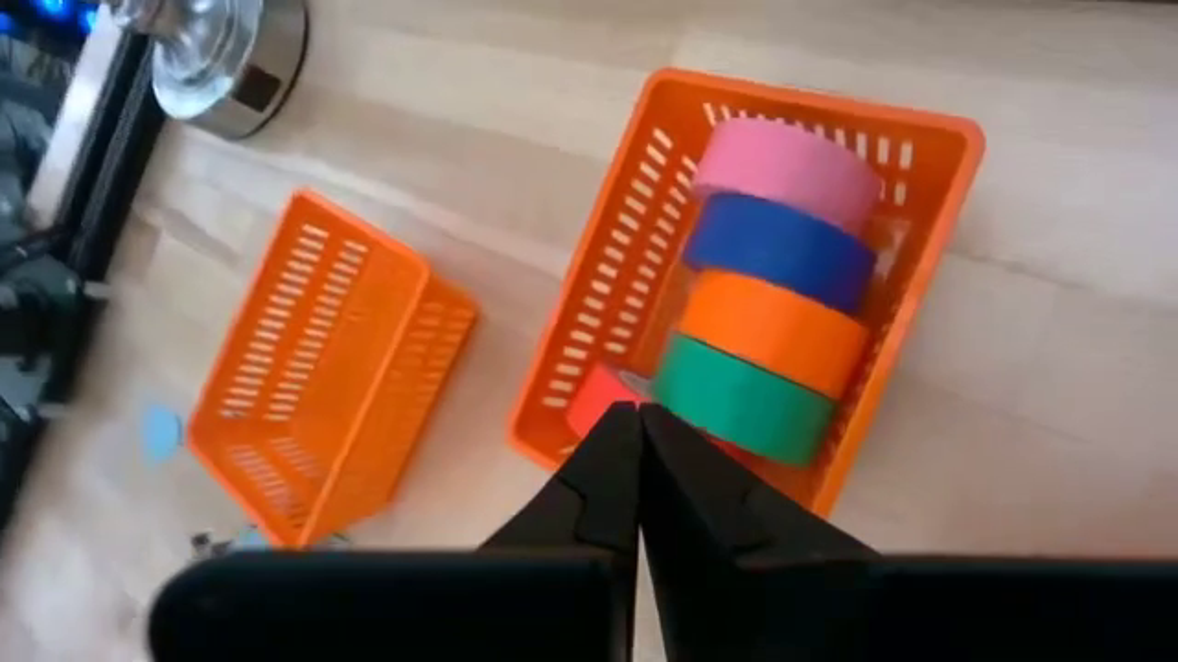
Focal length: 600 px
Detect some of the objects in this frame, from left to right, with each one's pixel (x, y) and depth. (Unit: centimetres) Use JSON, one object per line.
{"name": "silver metal cylinder", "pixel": [221, 67], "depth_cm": 39.4}
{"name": "orange plastic basket", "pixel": [321, 390], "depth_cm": 35.1}
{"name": "orange tape roll", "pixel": [604, 385], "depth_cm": 20.7}
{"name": "orange plastic basket", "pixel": [624, 289], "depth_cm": 24.6}
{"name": "green tape roll", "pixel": [748, 407], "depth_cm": 18.3}
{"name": "blue tape roll", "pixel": [775, 243], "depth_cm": 18.6}
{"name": "orange tape roll", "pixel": [783, 331], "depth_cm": 18.2}
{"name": "pink tape roll", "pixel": [801, 170], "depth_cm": 18.7}

